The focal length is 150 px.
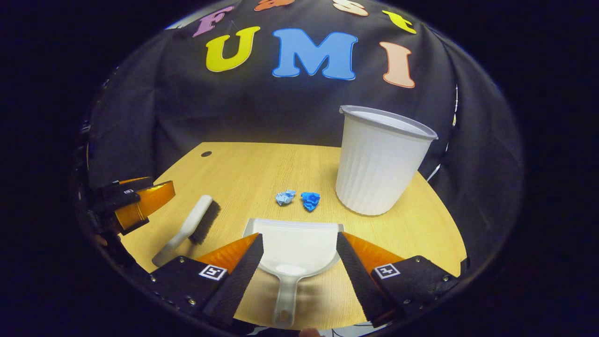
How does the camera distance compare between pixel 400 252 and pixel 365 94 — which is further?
pixel 365 94

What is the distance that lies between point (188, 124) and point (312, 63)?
28.23 inches

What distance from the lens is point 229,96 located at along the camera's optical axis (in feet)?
1.798

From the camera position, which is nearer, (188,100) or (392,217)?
(392,217)

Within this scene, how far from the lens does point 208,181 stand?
436 millimetres

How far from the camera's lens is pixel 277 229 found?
30.1cm

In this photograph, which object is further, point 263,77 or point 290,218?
point 263,77

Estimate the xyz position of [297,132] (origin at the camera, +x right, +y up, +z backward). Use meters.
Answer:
(-0.014, 0.207, -0.660)

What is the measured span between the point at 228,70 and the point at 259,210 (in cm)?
66.6

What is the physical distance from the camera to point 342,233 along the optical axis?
0.137 meters

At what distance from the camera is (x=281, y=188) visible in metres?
0.422

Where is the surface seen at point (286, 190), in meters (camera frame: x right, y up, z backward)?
(-0.036, -0.053, -0.385)

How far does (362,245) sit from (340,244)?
0.029 metres

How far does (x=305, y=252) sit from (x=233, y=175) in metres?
0.361

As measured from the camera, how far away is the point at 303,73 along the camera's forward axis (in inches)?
18.82

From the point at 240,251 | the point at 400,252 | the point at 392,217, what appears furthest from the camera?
the point at 392,217

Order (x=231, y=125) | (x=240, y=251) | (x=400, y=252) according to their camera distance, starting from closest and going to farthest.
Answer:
1. (x=240, y=251)
2. (x=400, y=252)
3. (x=231, y=125)

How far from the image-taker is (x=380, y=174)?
0.256m

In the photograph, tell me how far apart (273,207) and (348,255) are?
28.1 cm

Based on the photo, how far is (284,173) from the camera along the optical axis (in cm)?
48.1

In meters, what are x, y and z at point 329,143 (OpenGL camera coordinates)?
(0.136, 0.152, -0.687)

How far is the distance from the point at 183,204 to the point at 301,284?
394 mm

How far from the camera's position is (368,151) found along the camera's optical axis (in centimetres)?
25.0
